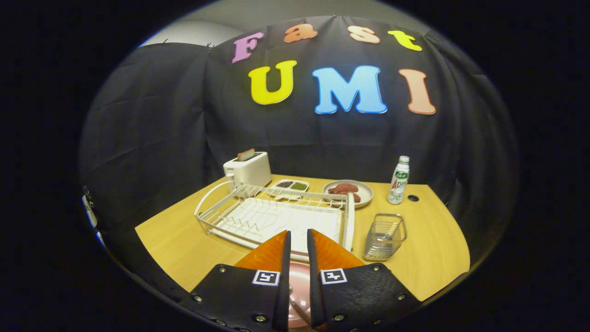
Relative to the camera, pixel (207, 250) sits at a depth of 29 centimeters.
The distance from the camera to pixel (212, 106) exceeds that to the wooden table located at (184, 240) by 50 centimeters.
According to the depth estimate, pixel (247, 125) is 80 centimeters from the camera.
